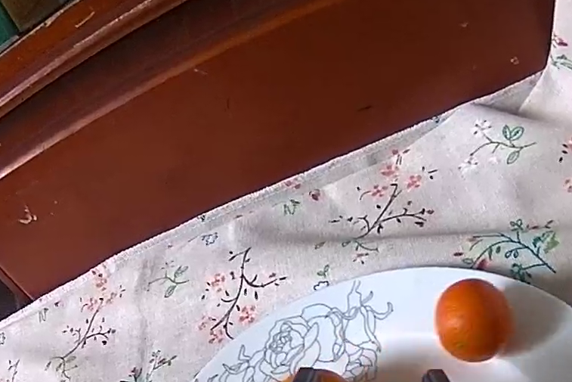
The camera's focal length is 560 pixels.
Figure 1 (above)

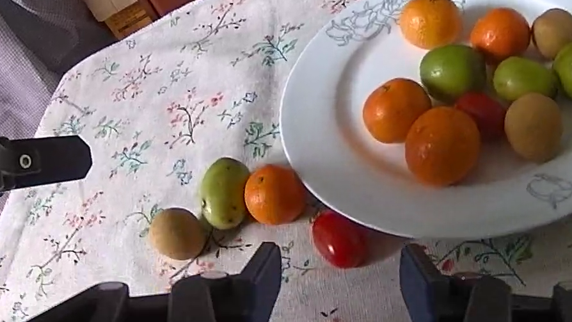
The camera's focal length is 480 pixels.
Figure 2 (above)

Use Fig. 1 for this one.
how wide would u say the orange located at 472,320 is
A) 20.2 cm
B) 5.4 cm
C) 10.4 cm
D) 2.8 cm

D

